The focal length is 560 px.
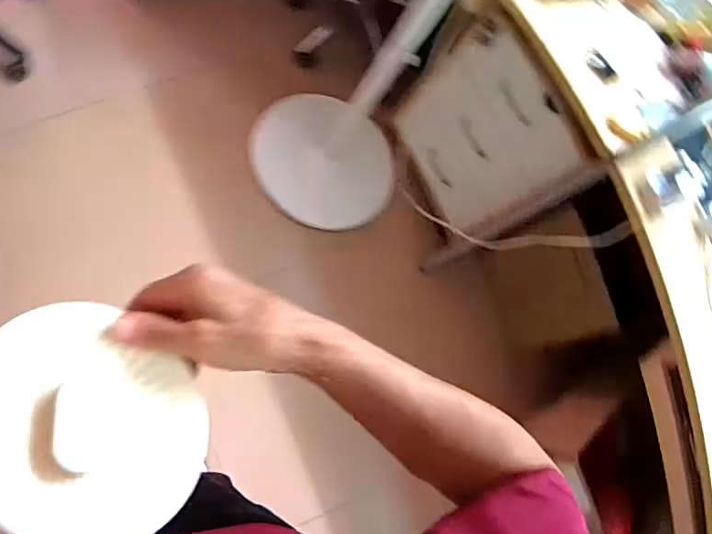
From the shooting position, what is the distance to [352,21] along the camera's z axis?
1583 mm

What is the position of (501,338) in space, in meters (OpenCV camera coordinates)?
(0.381, 0.176, 1.407)

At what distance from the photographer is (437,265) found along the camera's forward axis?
145.1cm

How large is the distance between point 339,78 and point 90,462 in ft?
4.694

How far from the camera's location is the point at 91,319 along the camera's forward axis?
12.10 inches

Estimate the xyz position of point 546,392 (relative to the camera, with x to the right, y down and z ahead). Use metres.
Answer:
(0.510, 0.308, 1.380)

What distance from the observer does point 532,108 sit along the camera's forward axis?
1122 millimetres

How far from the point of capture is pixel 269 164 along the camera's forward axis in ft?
4.604

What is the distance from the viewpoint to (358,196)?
55.29 inches

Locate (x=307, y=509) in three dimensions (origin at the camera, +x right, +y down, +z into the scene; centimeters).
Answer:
(-9.7, 61.4, 133.9)

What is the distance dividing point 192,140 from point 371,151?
465 millimetres

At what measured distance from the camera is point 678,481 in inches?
35.67

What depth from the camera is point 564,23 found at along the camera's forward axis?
3.071 feet

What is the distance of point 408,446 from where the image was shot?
0.347 meters
